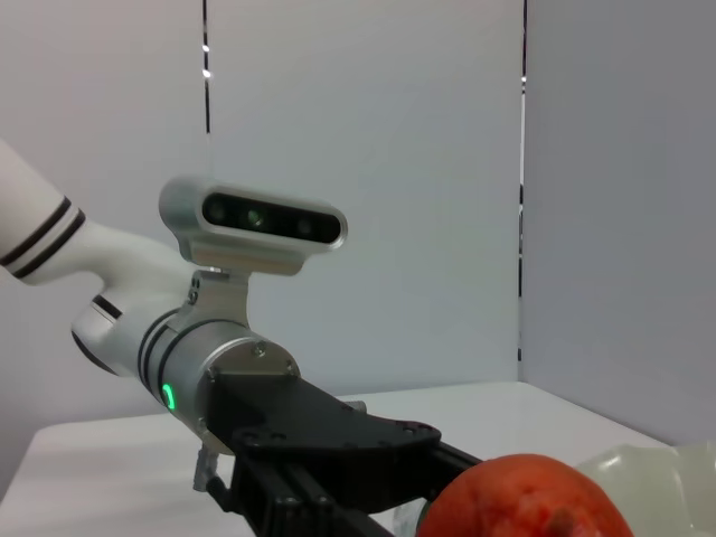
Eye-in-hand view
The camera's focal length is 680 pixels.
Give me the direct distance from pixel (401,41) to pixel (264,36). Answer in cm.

16.6

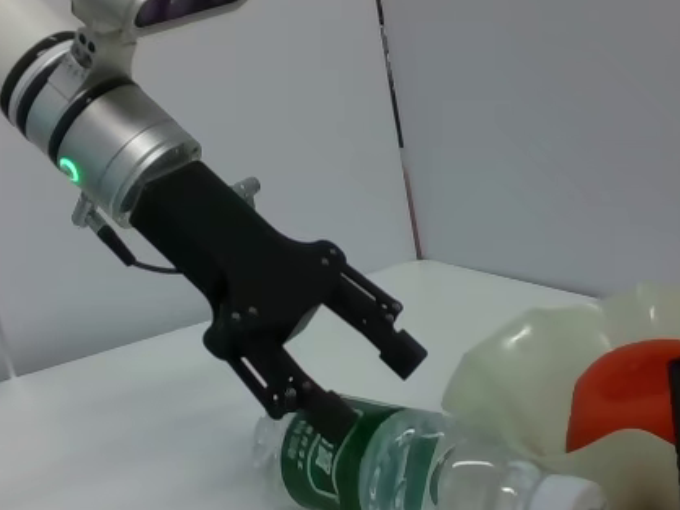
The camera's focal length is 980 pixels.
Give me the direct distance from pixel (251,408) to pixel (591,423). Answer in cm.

28.1

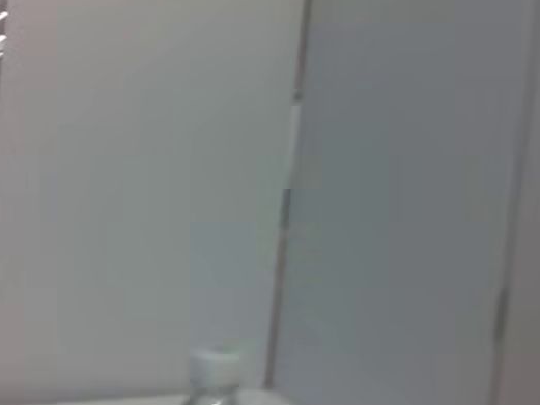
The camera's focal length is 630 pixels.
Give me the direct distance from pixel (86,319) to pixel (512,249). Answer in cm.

52.9

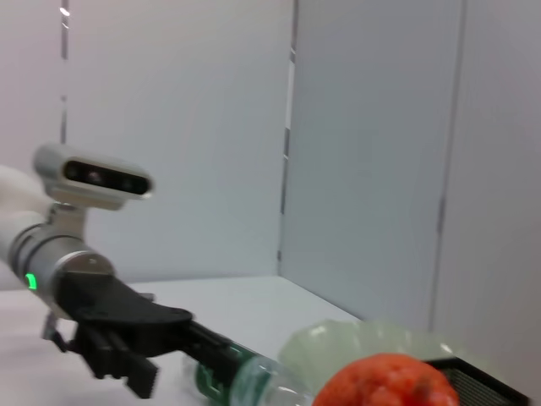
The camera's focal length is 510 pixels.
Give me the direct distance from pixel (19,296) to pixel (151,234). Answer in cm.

22.9

